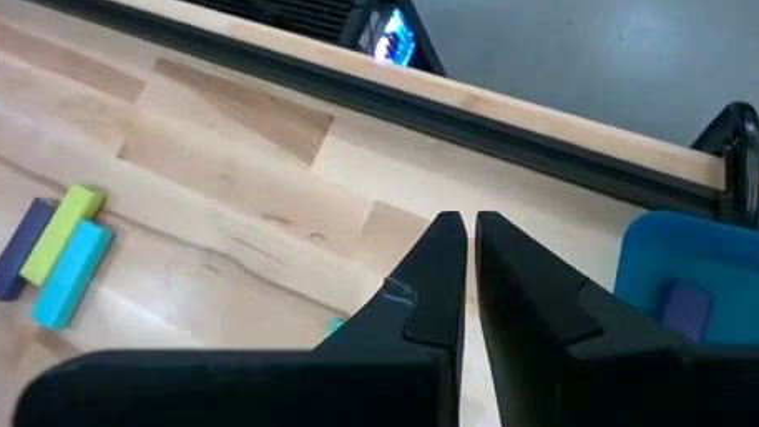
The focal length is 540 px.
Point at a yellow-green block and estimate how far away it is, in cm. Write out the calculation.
Position in the image: (82, 203)
Edges: (31, 283), (89, 190)
Span in the image = sqrt((89 - 31)**2 + (283 - 190)**2) = 110 px
Real span ~ 7.7 cm
Distance = focal length * real span / span in the image = 540 * 7.7 / 110 = 37.8 cm
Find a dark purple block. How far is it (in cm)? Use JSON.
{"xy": [4, 284], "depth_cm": 39.6}
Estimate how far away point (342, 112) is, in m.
0.390
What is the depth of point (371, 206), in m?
0.363
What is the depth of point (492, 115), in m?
0.348
